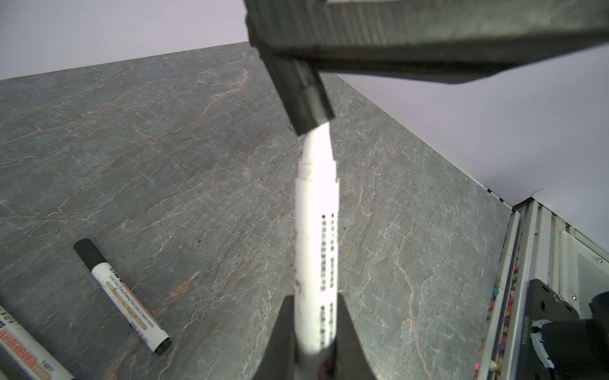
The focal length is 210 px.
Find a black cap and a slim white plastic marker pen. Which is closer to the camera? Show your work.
Black cap: at (85, 248), depth ~ 21.5 cm
Slim white plastic marker pen: at (142, 322), depth ~ 19.4 cm
Compare the depths: 19.4 < 21.5
Answer: slim white plastic marker pen
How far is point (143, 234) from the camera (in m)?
0.245
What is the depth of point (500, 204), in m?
0.444
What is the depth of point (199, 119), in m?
0.364
